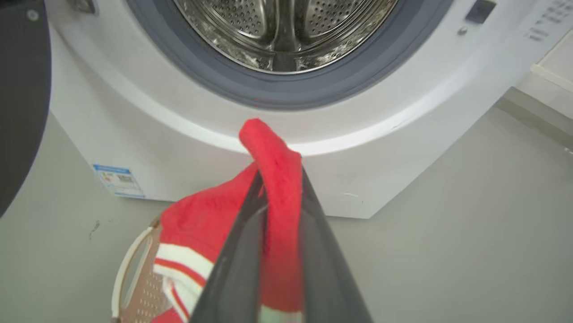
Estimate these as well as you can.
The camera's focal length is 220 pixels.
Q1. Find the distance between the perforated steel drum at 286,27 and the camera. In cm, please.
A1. 59.2 centimeters.

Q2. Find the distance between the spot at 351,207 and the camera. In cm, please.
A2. 50.6 centimeters.

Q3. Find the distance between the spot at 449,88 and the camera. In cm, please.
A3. 27.2 centimeters.

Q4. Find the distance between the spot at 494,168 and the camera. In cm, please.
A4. 80.4 centimeters.

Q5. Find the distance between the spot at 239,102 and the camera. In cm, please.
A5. 30.8 centimeters.

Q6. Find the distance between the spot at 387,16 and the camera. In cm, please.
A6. 28.1 centimeters.

